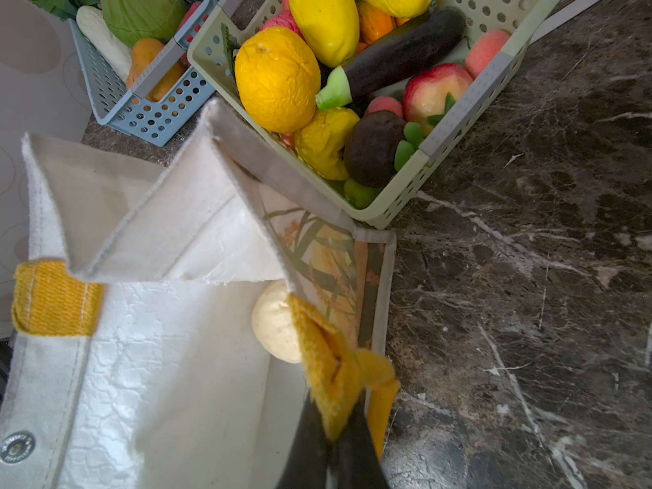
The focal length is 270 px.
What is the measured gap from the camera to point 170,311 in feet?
0.578

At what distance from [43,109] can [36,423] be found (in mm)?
623

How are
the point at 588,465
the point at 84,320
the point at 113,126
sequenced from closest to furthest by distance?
the point at 84,320 < the point at 588,465 < the point at 113,126

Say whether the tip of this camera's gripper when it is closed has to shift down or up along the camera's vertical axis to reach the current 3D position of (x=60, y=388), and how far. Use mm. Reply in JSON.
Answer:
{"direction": "down", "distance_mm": 20}

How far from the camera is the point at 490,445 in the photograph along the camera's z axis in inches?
8.43

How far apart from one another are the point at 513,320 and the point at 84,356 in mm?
294

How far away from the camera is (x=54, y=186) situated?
130 mm

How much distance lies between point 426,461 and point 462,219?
0.198 m

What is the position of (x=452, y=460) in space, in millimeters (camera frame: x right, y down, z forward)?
(105, 166, 222)

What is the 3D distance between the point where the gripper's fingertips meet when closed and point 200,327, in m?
0.132

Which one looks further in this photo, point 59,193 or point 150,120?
point 150,120

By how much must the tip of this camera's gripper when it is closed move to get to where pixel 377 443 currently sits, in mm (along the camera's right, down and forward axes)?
(21, 33, 27)

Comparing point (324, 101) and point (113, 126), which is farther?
point (113, 126)

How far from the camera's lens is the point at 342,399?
7.3cm

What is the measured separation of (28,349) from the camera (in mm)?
141

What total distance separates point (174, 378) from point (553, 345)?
27.7 centimetres

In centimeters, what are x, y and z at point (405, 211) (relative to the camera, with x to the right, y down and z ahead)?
(8.0, -3.1, 27.1)

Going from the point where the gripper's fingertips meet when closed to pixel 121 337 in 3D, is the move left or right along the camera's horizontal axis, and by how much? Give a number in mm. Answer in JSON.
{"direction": "left", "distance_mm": 120}

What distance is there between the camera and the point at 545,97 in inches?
9.39

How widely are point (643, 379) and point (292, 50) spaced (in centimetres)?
33.9

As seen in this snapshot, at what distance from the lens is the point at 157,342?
6.80 inches

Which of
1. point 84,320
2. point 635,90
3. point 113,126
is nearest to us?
point 84,320

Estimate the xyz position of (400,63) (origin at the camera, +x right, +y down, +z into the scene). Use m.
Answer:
(0.068, -0.153, 0.243)

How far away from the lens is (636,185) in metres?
0.204

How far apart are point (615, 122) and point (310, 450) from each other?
317 millimetres

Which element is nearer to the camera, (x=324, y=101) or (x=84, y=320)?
(x=84, y=320)

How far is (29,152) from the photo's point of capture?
12.4 centimetres
